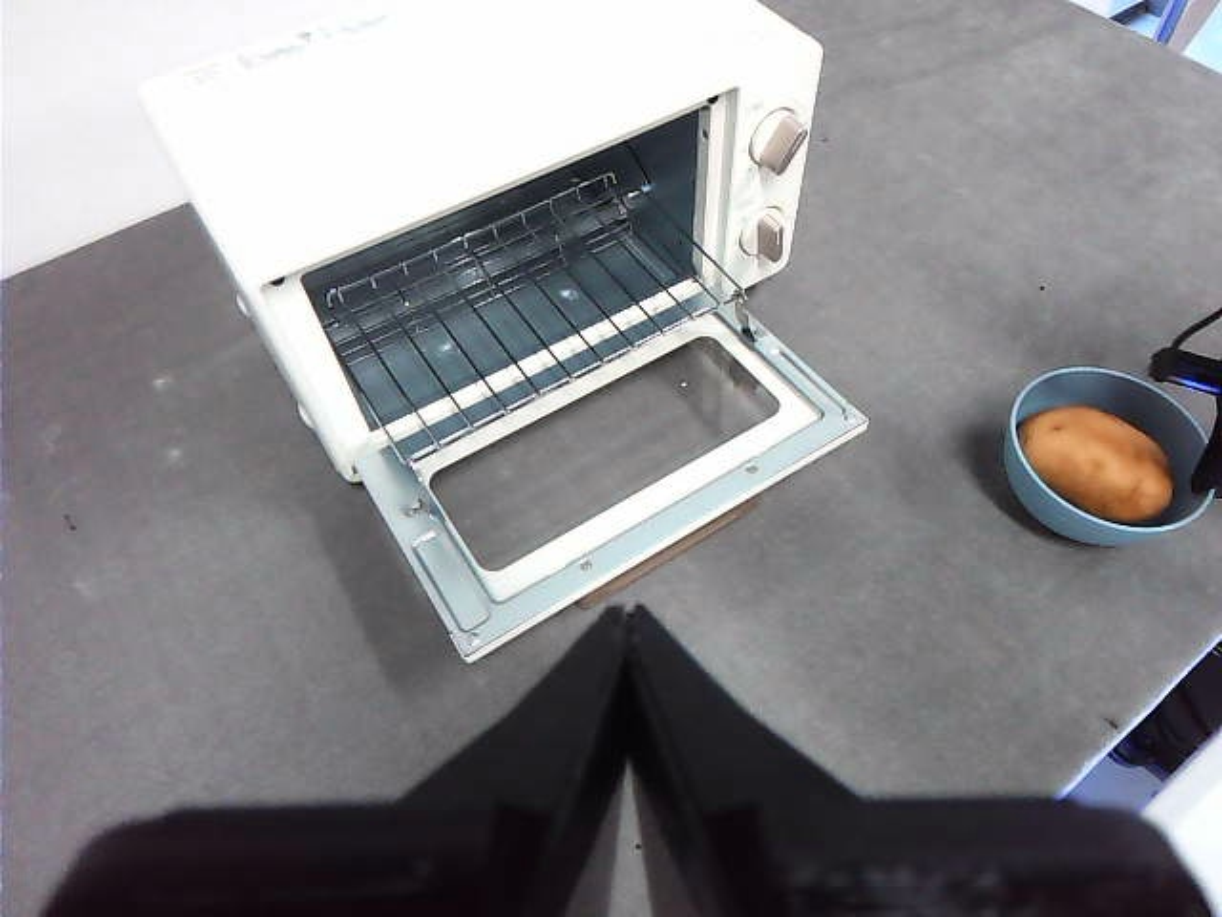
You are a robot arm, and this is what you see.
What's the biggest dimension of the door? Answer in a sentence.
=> It's 28.7 centimeters long.
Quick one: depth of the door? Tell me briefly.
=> 55.5 centimeters from the camera.
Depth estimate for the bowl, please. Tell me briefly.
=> Estimated at 51.7 centimeters.
